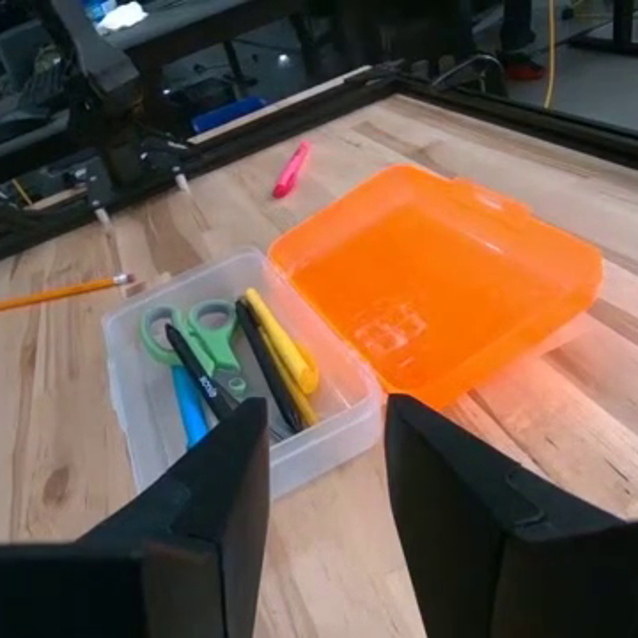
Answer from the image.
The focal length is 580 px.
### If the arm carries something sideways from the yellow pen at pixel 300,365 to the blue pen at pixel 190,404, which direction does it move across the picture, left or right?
Left.

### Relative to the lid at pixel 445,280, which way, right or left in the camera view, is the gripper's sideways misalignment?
Left.

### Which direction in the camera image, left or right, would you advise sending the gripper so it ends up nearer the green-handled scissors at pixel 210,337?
Left.

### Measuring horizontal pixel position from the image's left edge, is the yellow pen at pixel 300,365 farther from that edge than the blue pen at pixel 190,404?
Yes.

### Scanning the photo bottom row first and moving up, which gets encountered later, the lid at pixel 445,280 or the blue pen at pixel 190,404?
The lid.

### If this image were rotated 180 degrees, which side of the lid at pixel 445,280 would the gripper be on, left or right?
Right.

